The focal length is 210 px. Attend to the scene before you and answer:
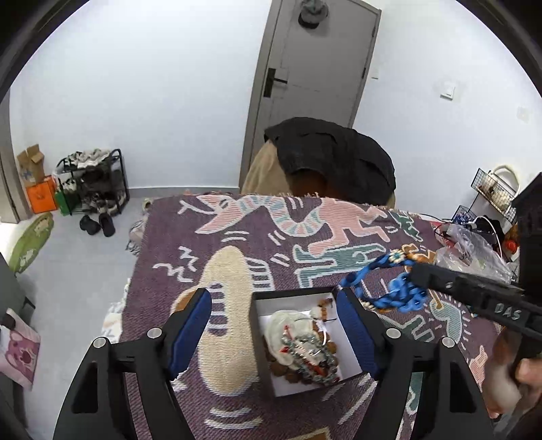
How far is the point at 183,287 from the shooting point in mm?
263

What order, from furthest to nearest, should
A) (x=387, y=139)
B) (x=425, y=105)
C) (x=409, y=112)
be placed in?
(x=387, y=139) → (x=409, y=112) → (x=425, y=105)

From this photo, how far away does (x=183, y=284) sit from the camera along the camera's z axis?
0.875ft

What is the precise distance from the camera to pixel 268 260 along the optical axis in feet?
1.096

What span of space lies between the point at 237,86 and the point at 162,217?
132.7 cm

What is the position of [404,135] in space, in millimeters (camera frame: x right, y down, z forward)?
(841, -636, 1026)

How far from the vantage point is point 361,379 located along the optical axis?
7.94 inches

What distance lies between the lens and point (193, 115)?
1259 millimetres

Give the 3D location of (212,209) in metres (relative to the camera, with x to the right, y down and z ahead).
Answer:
(-0.117, -0.051, 0.391)

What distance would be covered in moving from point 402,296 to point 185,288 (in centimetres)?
25.7

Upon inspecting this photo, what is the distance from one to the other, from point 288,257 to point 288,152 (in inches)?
13.62

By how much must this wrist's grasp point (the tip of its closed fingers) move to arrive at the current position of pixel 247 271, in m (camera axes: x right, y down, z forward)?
(-0.038, 0.020, 0.178)

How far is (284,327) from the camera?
0.741 feet

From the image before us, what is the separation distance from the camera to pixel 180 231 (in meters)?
0.340

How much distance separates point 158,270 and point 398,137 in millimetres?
1454

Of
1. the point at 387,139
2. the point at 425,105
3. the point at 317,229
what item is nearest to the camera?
the point at 317,229

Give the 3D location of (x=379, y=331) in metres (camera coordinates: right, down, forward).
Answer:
(0.046, 0.042, 0.075)

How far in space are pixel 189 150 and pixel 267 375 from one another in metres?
1.641

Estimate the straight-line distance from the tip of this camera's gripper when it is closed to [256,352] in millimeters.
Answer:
122

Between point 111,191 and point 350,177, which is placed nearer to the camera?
point 350,177

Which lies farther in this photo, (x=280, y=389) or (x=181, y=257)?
(x=181, y=257)

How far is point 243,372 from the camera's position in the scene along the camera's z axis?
0.195 metres

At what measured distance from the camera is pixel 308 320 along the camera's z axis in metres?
0.238

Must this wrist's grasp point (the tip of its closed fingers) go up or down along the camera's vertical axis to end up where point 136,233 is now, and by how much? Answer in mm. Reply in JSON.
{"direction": "up", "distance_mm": 40}

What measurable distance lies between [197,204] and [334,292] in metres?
0.295

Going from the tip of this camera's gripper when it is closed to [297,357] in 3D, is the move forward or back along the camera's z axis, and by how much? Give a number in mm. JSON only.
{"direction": "forward", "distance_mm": 60}

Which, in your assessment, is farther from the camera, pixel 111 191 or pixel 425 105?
pixel 111 191
